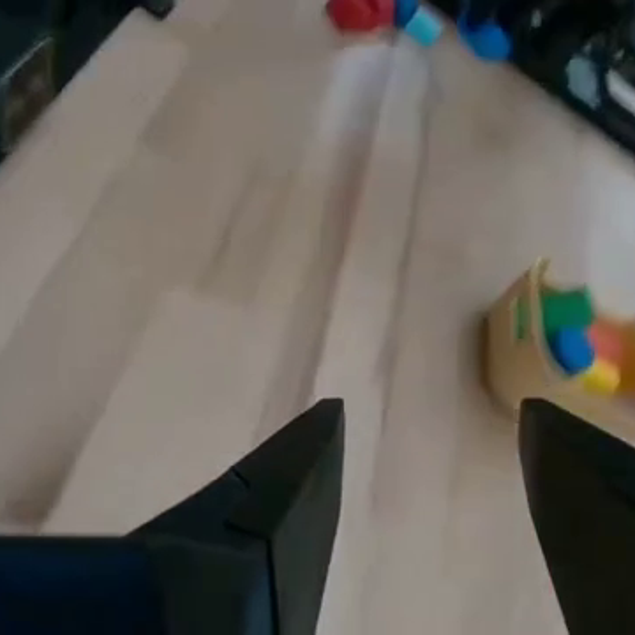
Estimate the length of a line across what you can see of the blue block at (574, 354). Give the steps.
True size ~ 2.7 cm
Edge pixels: (561, 331), (584, 370)
Size in the image = sqrt((584 - 561)**2 + (370 - 331)**2) = 45 px
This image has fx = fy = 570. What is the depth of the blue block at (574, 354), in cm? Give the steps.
Depth = focal length * true size / size in the image = 570 * 2.7 / 45 = 34.2 cm
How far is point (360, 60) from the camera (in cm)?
48.9
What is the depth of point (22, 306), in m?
0.249
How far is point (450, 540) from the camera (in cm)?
31.2
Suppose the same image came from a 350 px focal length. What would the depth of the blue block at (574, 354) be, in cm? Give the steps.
Depth = focal length * true size / size in the image = 350 * 2.7 / 45 = 21.0 cm
